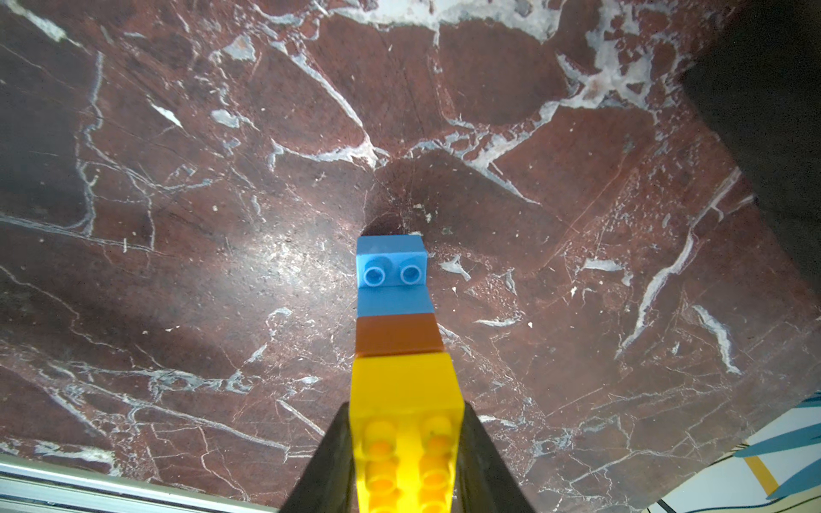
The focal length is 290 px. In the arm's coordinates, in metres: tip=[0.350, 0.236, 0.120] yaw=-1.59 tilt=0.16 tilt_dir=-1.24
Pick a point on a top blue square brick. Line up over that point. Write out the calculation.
Top blue square brick: at (391, 257)
Spot straight below the gripper: (405, 416)
Error right in the picture ≈ 0.000 m
Error up in the picture ≈ 0.033 m
Picture right, in the arm's axes = (cos(yaw), sin(yaw)) = (cos(-1.59), sin(-1.59)) = (-0.019, -1.000)
Picture up, in the arm's axes = (-sin(yaw), cos(yaw)) = (1.000, -0.019)
Move = error right * picture right + error up * picture up = 0.000 * (-0.019, -1.000) + 0.033 * (1.000, -0.019) = (0.033, -0.001) m
Goal = tip + move = (0.350, 0.236) + (0.033, -0.001) = (0.383, 0.235) m
Length of the move = sqrt(0.033^2 + (-0.001)^2) = 0.033 m
Lined up before moving (within 0.02 m)? 0.033 >= 0.02, so no
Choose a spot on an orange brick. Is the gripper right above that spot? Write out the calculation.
Orange brick: at (406, 334)
Spot straight below the gripper: (405, 416)
Error right in the picture ≈ 0.002 m
Error up in the picture ≈ 0.019 m
Picture right, in the arm's axes = (cos(yaw), sin(yaw)) = (cos(-1.59), sin(-1.59)) = (-0.019, -1.000)
Picture up, in the arm's axes = (-sin(yaw), cos(yaw)) = (1.000, -0.019)
Move = error right * picture right + error up * picture up = 0.002 * (-0.019, -1.000) + 0.019 * (1.000, -0.019) = (0.019, -0.002) m
Goal = tip + move = (0.350, 0.236) + (0.019, -0.002) = (0.369, 0.234) m
Length of the move = sqrt(0.019^2 + (-0.002)^2) = 0.019 m
Lined up (within 0.02 m)? 0.019 < 0.02, so yes
